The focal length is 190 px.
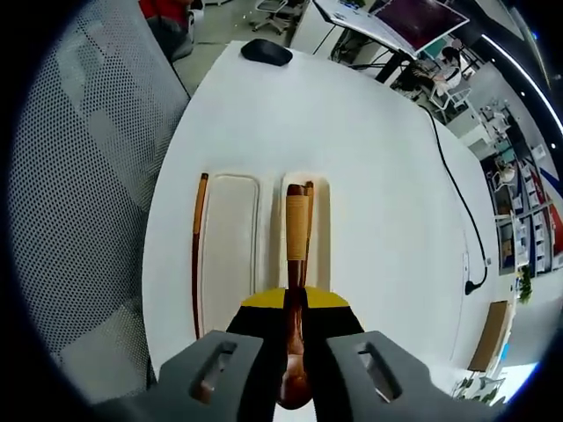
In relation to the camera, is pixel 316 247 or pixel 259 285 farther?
pixel 316 247

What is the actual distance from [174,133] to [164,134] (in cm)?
1.5

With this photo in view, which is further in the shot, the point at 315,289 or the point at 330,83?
the point at 330,83

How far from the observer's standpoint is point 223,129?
0.207 metres

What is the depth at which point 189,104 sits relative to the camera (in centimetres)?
20.4

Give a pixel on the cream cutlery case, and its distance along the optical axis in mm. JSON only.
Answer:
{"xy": [231, 255], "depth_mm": 168}

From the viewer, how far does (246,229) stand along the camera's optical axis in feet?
0.590

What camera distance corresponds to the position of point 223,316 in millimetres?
148

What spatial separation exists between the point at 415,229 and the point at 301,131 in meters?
0.233

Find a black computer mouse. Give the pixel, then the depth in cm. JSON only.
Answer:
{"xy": [266, 51], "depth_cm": 25.3}

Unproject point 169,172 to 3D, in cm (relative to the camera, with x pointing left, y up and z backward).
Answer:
(13.4, 3.8, -17.3)

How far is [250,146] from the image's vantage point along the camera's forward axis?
0.210 metres

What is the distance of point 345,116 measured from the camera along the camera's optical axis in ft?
0.907

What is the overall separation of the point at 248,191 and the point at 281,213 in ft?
0.138

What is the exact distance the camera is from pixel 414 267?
0.752 feet

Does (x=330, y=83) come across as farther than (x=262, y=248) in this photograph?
Yes

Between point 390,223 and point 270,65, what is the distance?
0.342 meters

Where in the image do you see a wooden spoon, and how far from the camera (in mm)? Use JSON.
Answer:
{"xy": [297, 264], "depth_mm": 114}

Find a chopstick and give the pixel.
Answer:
(309, 229)

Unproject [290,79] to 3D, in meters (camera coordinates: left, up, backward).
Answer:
(-0.001, 0.224, -0.272)

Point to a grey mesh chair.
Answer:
(78, 175)

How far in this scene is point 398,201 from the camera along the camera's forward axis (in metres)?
0.253
